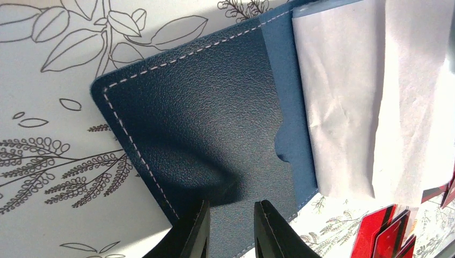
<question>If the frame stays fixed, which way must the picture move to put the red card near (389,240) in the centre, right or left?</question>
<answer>left</answer>
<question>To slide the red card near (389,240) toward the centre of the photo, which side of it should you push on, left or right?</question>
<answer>right</answer>
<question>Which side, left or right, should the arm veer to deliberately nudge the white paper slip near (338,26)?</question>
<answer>right</answer>
